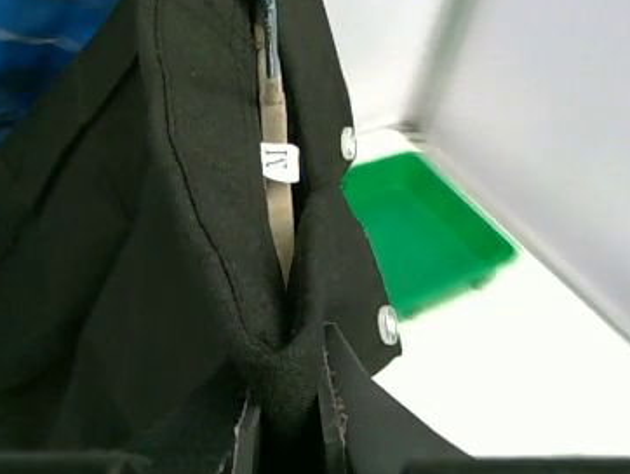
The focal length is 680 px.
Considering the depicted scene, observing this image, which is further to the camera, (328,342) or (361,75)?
(361,75)

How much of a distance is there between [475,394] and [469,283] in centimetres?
15.9

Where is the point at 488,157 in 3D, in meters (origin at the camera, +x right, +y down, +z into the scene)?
(0.300, -0.137, 1.183)

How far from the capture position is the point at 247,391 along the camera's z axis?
99 mm

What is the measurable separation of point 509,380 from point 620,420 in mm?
142

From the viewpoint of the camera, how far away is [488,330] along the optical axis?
88.6 cm

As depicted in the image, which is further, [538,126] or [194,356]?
[538,126]

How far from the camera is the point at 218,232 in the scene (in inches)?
4.93

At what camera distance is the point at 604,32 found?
943mm

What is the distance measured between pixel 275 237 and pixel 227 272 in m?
0.033

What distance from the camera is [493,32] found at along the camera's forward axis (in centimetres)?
109.6

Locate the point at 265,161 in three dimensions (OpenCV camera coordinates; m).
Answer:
(-0.012, -0.018, 0.160)

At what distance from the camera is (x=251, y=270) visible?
0.417ft

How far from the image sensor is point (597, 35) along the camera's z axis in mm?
954

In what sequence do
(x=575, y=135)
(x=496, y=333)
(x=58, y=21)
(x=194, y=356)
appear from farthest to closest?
1. (x=575, y=135)
2. (x=496, y=333)
3. (x=58, y=21)
4. (x=194, y=356)

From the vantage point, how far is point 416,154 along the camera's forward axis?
1.056 meters

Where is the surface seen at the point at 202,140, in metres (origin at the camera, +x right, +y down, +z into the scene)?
(-0.023, -0.020, 0.140)

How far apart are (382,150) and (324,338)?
104.0cm

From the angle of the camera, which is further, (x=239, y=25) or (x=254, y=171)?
(x=239, y=25)

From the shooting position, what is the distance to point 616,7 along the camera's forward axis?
91.9cm

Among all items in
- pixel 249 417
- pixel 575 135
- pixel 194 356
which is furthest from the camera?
pixel 575 135

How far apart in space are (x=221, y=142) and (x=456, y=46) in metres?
1.084

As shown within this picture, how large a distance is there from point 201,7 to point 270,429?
0.105 m
